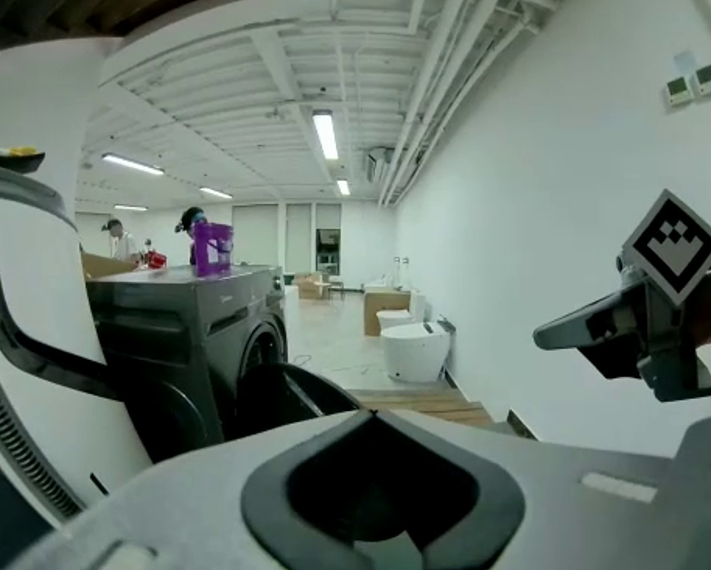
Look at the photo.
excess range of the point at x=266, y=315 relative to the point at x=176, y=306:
35 cm
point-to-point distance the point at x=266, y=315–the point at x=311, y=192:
455 cm
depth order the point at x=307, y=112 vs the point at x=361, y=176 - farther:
the point at x=361, y=176
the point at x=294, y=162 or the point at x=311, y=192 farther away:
the point at x=311, y=192
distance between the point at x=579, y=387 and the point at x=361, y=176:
465 cm
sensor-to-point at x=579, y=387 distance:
66 cm
